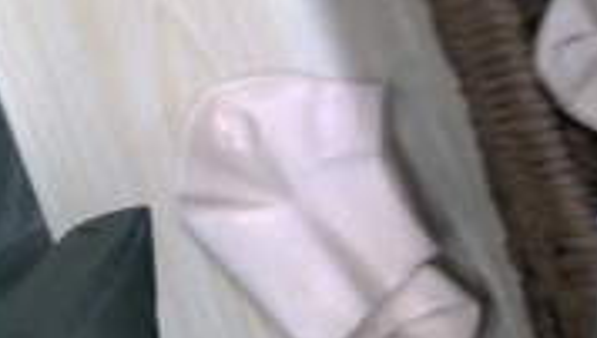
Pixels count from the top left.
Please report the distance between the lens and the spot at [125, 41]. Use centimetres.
~27.5 cm
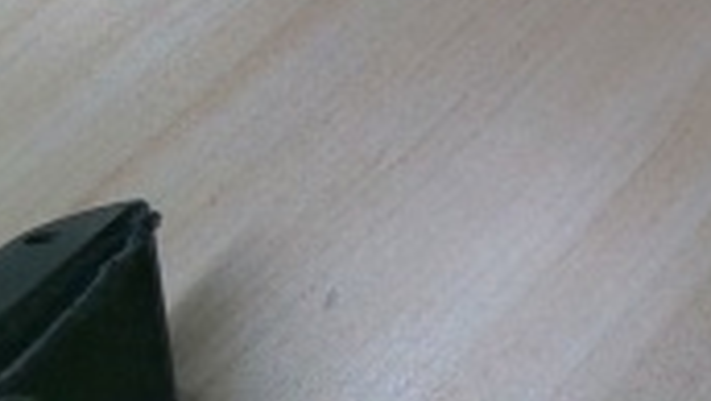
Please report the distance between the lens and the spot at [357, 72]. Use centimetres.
~15.3 cm
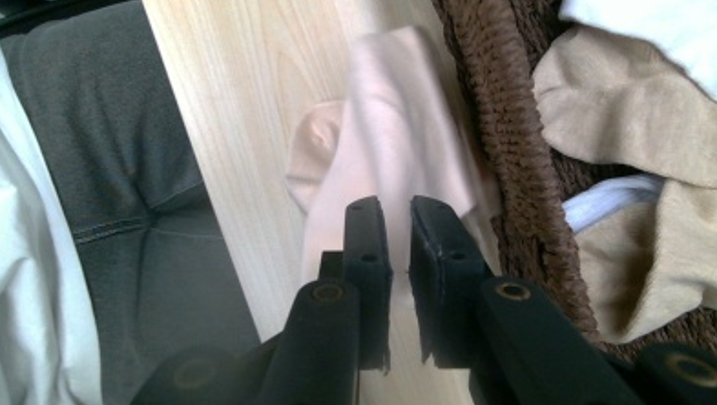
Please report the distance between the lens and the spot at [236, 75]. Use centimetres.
~23.2 cm
